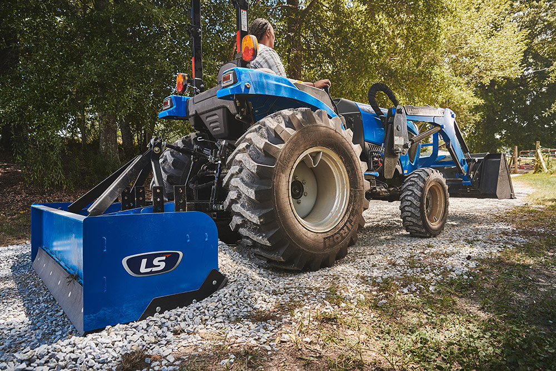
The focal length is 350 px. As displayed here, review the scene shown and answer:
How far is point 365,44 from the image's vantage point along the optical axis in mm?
10320

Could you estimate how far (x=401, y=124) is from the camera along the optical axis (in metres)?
4.54

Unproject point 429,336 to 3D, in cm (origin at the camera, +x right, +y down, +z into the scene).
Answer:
(77, 77, 180)

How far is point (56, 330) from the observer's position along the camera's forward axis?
6.48 ft

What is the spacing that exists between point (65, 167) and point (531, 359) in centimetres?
904

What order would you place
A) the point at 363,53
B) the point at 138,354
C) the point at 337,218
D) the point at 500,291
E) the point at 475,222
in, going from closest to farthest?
the point at 138,354
the point at 500,291
the point at 337,218
the point at 475,222
the point at 363,53

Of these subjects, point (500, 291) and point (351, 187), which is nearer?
point (500, 291)

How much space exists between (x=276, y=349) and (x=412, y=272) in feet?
5.24

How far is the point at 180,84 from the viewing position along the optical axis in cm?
393

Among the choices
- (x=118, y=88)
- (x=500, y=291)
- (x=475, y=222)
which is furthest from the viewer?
(x=118, y=88)

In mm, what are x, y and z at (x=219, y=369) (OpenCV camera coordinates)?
(-256, 812, 1549)

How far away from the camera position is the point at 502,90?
3059cm

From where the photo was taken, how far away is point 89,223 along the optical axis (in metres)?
1.87

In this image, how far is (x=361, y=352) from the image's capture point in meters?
1.67

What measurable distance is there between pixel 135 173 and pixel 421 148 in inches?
224

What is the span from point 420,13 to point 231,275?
10475 mm

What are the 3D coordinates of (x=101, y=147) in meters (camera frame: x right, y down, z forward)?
(-4.41, -0.96, 8.78)

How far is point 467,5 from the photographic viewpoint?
1577cm

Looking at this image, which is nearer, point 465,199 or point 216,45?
point 216,45

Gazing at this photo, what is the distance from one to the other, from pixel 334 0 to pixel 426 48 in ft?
10.8

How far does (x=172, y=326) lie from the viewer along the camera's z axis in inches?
76.2

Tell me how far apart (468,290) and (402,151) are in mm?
2412

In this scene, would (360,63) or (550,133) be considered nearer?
(360,63)
